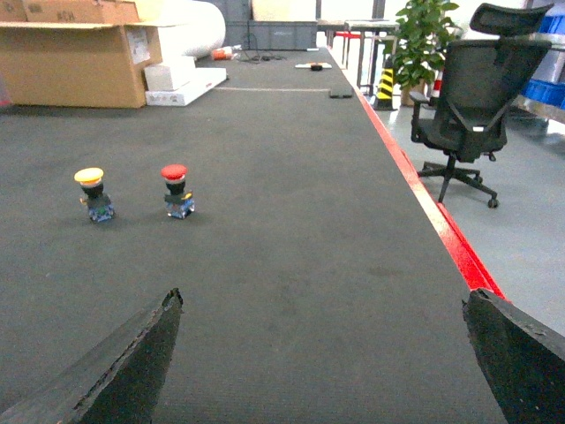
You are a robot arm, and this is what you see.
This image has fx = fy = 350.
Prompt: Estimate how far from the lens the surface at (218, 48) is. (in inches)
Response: About 96.7 in.

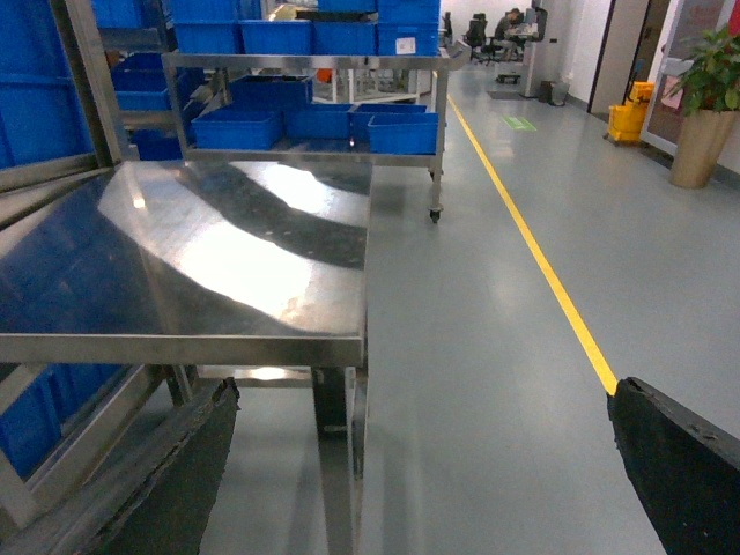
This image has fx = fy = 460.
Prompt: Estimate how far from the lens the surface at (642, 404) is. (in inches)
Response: About 3.5 in.

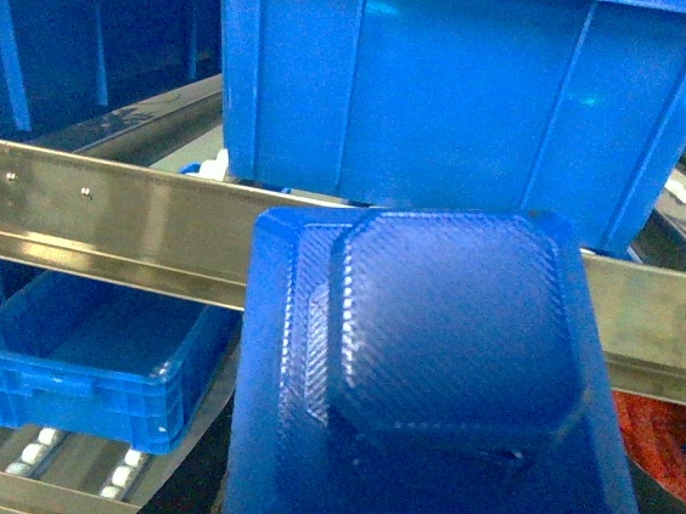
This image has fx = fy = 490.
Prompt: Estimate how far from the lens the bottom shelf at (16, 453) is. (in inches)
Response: About 29.0 in.

